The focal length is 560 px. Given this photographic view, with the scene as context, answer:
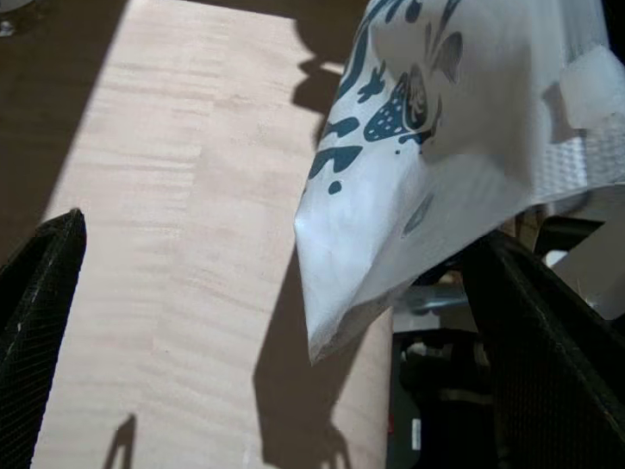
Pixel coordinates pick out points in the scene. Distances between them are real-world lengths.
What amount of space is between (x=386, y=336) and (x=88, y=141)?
0.209 metres

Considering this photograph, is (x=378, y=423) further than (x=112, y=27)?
No

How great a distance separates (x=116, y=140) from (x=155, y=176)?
0.118 feet

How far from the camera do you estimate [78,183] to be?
313mm

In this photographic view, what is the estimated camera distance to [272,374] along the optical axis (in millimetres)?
283

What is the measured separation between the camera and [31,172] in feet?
1.022

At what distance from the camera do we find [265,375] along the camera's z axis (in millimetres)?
282

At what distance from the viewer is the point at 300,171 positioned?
0.346 m

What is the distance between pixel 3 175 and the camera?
1.007ft

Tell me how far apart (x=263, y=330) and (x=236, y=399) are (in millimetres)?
39

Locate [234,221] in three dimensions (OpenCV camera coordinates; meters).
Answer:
(-0.045, -0.007, 0.321)

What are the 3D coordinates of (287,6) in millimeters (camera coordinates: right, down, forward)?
(-69, -593, 1485)

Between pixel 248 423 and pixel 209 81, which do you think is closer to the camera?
pixel 248 423

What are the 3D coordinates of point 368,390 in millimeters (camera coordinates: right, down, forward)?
(28, 80, 292)

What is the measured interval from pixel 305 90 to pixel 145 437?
9.42 inches

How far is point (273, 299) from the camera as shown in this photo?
302 millimetres

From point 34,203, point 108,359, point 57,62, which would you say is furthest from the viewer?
point 57,62

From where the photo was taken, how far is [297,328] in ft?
0.977

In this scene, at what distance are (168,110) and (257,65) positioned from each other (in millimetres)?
72

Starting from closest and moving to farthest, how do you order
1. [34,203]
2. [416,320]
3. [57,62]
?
[34,203], [57,62], [416,320]

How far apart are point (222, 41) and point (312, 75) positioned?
66 mm

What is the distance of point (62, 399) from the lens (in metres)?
0.256

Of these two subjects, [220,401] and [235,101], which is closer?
[220,401]
